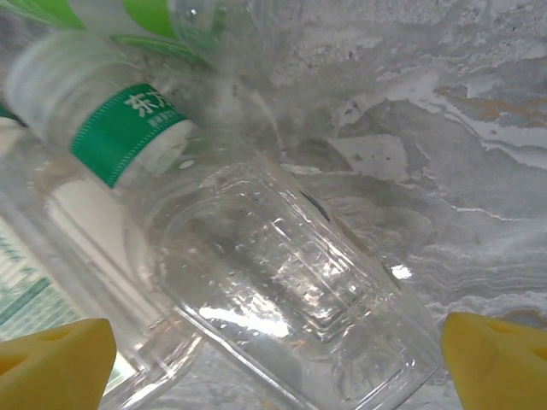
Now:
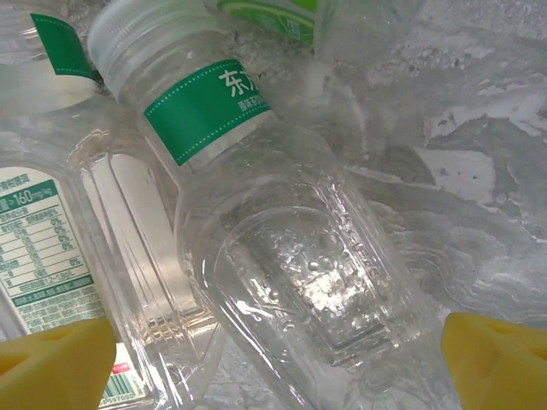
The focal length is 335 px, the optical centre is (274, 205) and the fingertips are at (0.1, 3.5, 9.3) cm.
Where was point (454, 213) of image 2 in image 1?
[375, 195]
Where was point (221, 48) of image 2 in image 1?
[129, 75]
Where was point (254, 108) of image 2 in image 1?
[165, 122]
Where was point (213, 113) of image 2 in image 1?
[127, 134]
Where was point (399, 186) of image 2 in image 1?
[319, 176]
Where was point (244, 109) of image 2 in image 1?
[155, 125]
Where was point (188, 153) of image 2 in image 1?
[116, 173]
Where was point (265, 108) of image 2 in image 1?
[177, 119]
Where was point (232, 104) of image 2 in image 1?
[143, 123]
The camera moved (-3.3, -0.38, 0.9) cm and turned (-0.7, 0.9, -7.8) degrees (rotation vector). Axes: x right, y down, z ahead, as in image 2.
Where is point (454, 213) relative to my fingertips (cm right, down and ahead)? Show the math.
In image 1: (375, 195)
Lens distortion: small
Corrected for the turn = (375, 195) rotated by (0.7, -0.9, 7.8) degrees = (370, 204)
Shift in x = 370 - 454 = -84 px
Pixels from centre = 370 - 274 = 96 px
Depth = (focal length × move right - pixels from centre × move ahead) / shift = (335 × (-3.3) - 96 × 0.9) / (-84) = (-1105.5 - 86.4) / (-84) = -1191.9 / (-84) = 14.2 cm
Right of the camera = (x - centre x) × depth / focal length = (454 - 274) × 14.2 / 335 = 7.6 cm
Down from the camera = (y - centre y) × depth / focal length = (213 - 205) × 14.2 / 335 = 0.3 cm
Offset = (right, down, depth) - fingertips = (7.6, 0.3, 14.2) - (0.1, 3.5, 9.3) = (7.5, -3.2, 4.9) cm
Between the fingers? no
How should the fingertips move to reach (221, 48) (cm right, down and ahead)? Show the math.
In image 1: (129, 75)
Lens distortion: small
Corrected for the turn = (129, 75) rotated by (0.7, -0.9, 7.8) degrees = (142, 50)
Shift in x = 142 - 221 = -79 px
Pixels from centre = 142 - 274 = -132 px
Depth = (focal length × move right - pixels from centre × move ahead) / shift = (335 × (-3.3) - (-132) × 0.9) / (-79) = (-1105.5 - (-118.8)) / (-79) = -986.7 / (-79) = 12.5 cm
Right of the camera = (x - centre x) × depth / focal length = (221 - 274) × 12.5 / 335 = -2.0 cm
Down from the camera = (y - centre y) × depth / focal length = (48 - 205) × 12.5 / 335 = -5.9 cm
Offset = (right, down, depth) - fingertips = (-2.0, -5.9, 12.5) - (0.1, 3.5, 9.3) = (-2.1, -9.4, 3.2) cm
Between the fingers? no
